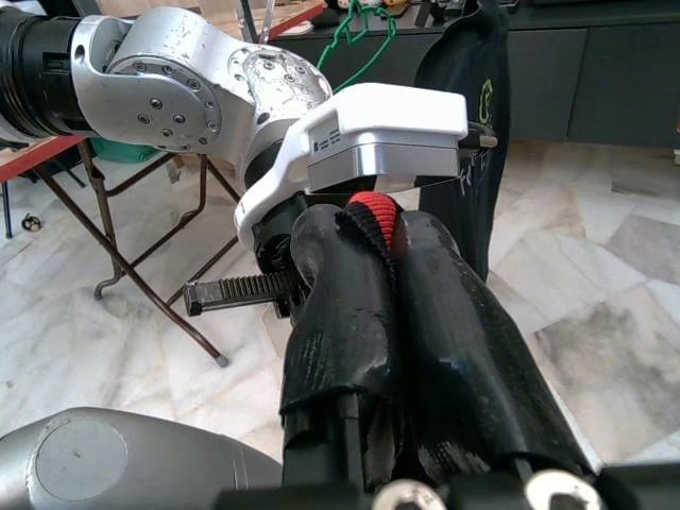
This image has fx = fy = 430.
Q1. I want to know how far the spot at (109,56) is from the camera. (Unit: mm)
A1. 223 mm

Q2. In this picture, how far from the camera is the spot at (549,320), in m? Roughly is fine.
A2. 1.07 m

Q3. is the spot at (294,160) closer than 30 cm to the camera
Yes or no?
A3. yes

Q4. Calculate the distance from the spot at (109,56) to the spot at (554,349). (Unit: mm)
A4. 1051 mm

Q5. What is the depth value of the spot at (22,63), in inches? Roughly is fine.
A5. 9 in

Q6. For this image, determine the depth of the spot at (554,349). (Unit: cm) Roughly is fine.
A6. 101 cm

